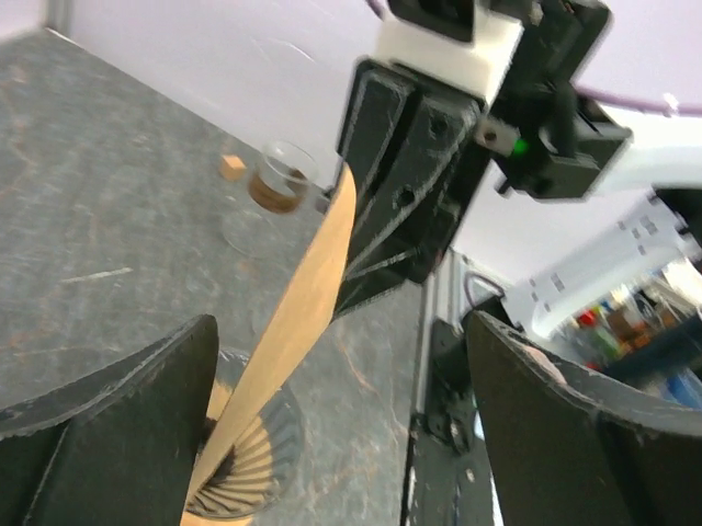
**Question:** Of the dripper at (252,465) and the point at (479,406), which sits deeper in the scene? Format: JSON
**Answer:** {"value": "dripper at (252,465)"}

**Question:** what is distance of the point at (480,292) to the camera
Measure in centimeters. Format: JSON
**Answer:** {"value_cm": 84.9}

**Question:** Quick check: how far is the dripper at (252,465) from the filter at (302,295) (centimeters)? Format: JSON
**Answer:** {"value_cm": 22.3}

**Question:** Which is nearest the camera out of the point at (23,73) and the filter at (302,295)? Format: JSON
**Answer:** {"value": "filter at (302,295)"}

